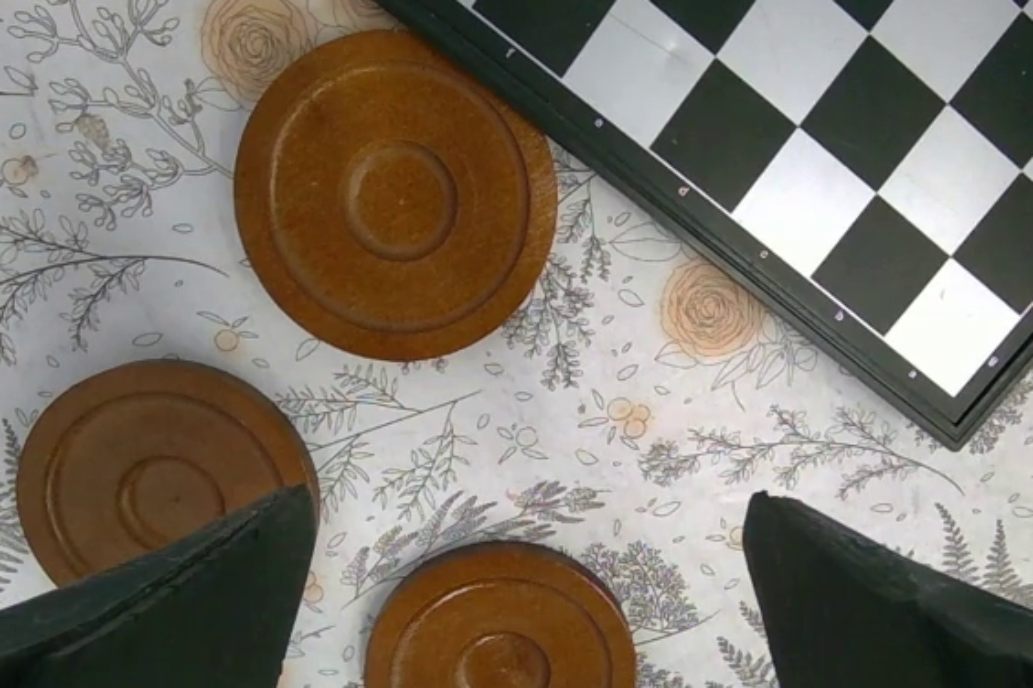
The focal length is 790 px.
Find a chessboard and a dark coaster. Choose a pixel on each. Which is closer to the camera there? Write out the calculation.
Chessboard: pixel (915, 138), depth ≈ 26.0 cm
Dark coaster: pixel (161, 443), depth ≈ 28.8 cm
Comparison: 26.0 < 28.8
Answer: chessboard
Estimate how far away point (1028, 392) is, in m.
0.306
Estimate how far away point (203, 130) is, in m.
0.269
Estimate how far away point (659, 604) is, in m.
0.322
